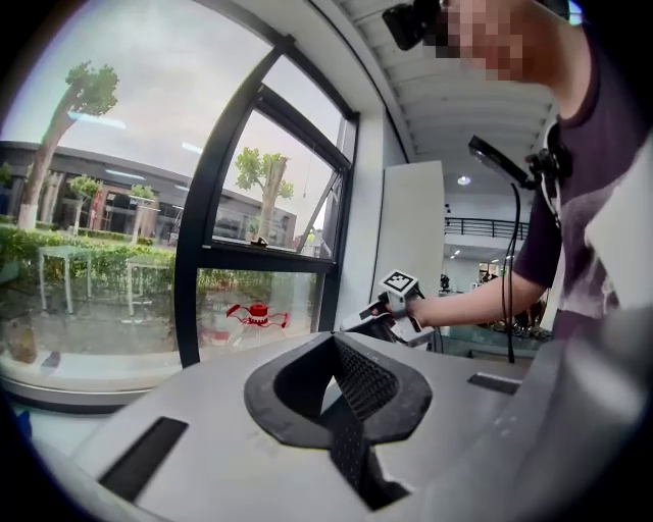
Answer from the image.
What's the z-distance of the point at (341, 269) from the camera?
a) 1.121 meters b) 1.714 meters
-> a)
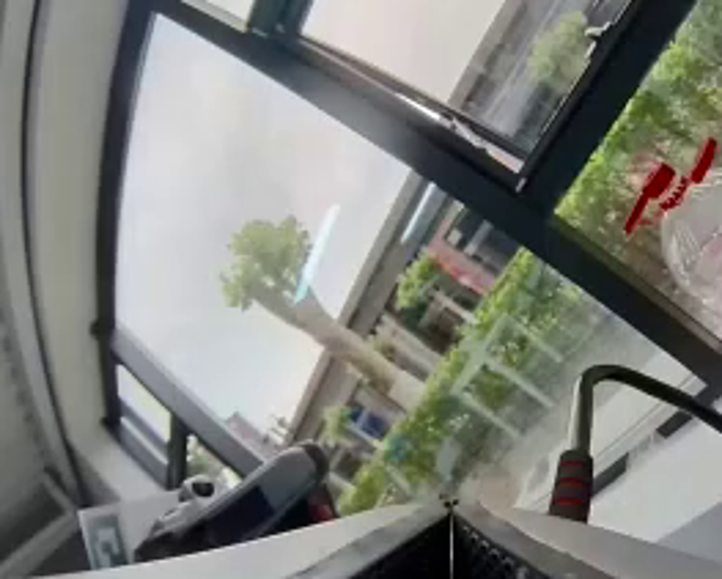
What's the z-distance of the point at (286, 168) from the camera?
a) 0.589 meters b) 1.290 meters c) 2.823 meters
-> b)
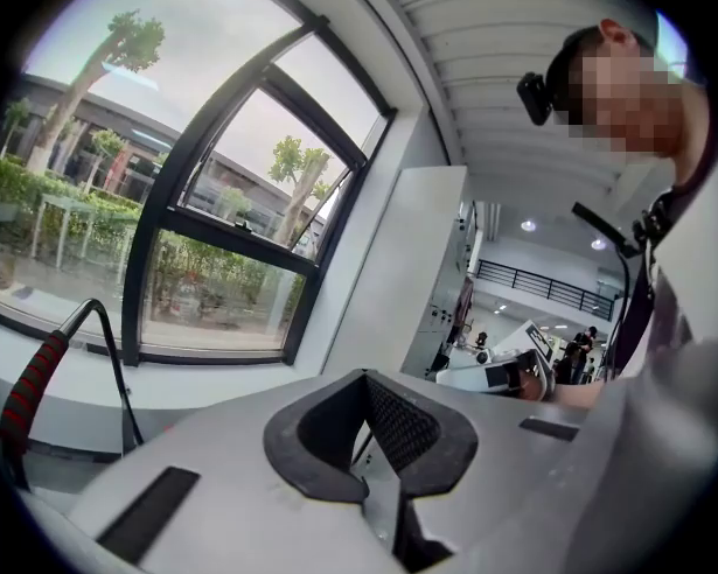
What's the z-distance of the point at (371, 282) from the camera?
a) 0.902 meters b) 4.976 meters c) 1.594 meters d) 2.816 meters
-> a)
